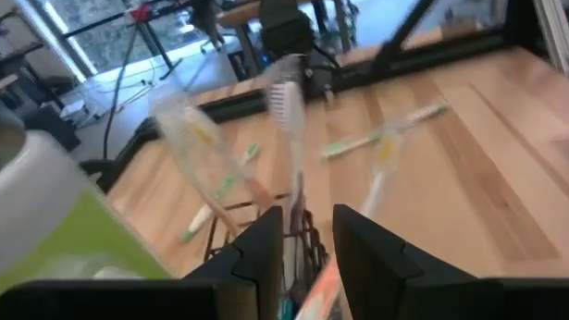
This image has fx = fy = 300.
Checking: how far is the spot at (143, 228) from my camera right now, in meters? Roughly is fine. 0.4
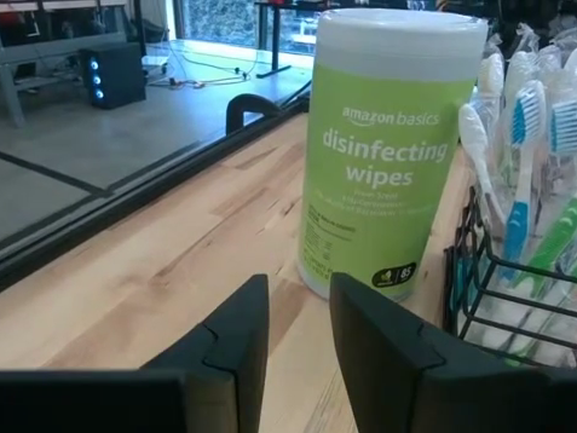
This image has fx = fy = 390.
Checking: how far is the spot at (9, 342) from my camera right now, in meters? Roughly is fine. 0.3
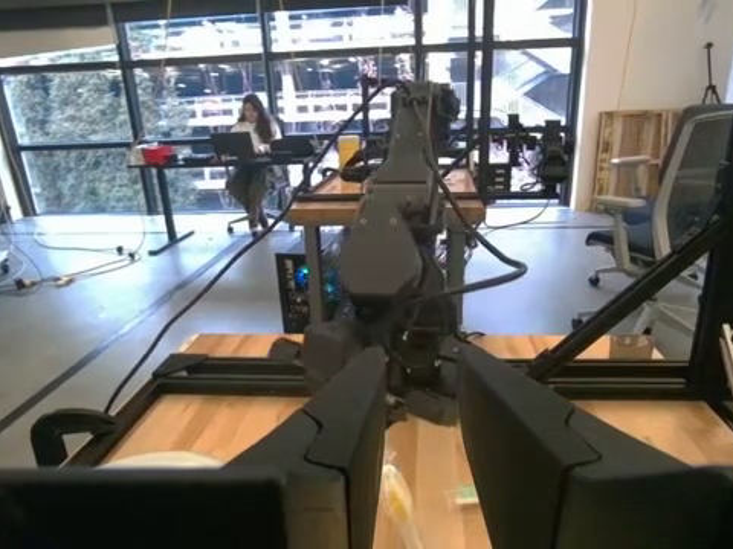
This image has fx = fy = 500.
Checking: how far is the spot at (161, 166) from my camera right now, in meters? Roughly is fine. 4.0
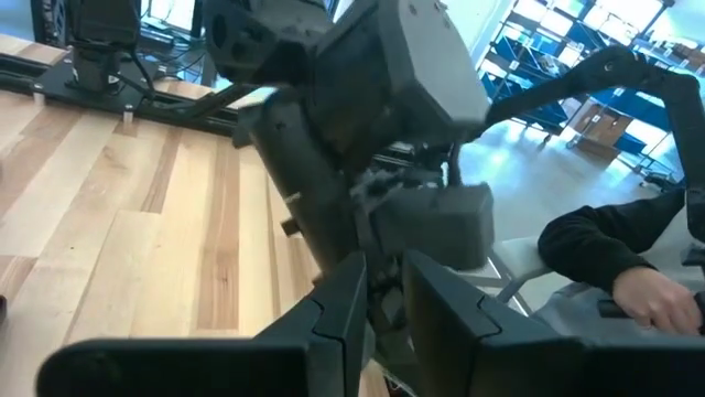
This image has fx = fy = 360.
Checking: how far is the spot at (315, 96) from my camera right now, in meters? Roughly is fine. 0.2
